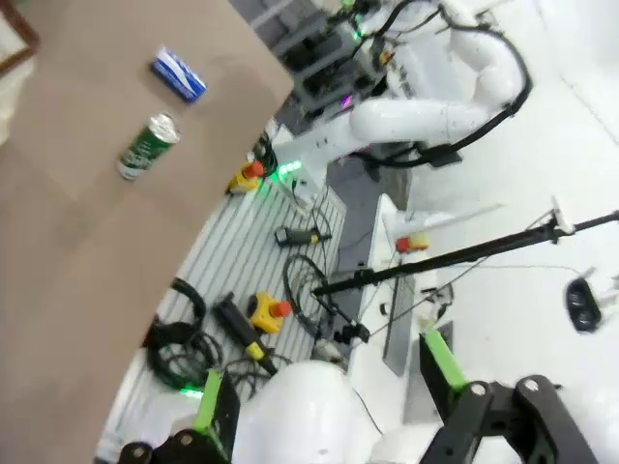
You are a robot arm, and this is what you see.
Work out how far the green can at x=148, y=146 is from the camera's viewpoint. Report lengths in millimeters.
447mm
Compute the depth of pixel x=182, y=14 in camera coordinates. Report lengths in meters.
0.71m
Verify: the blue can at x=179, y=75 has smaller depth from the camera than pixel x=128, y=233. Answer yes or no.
no
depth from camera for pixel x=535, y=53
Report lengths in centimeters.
230cm
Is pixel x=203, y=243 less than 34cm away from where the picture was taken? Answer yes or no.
no
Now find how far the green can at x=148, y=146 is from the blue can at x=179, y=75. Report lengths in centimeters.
27cm
